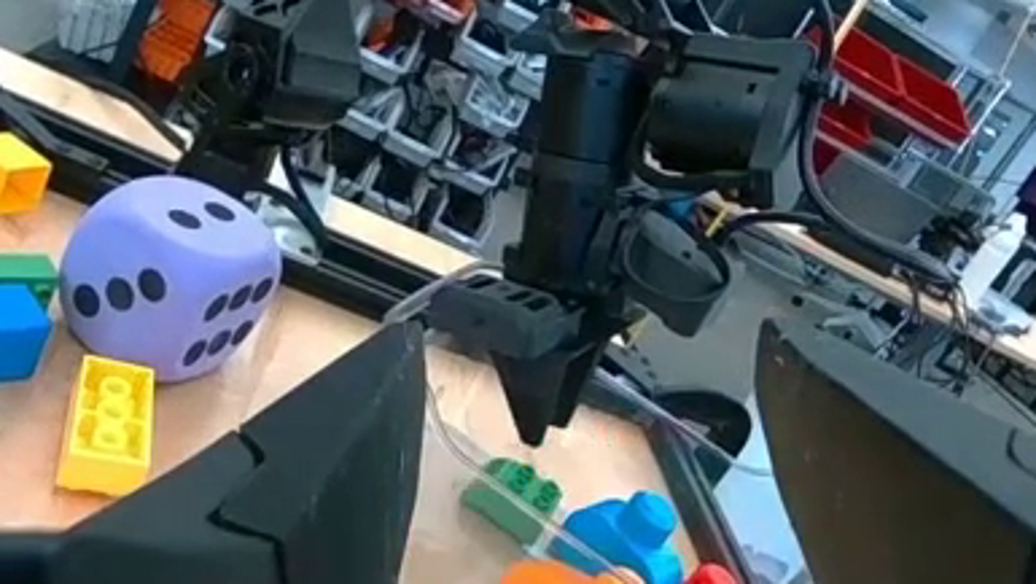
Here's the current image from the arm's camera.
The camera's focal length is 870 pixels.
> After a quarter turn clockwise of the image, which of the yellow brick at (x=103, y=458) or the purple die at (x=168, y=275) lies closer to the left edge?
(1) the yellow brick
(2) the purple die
(1)
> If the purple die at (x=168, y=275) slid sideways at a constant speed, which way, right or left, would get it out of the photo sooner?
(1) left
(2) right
(1)
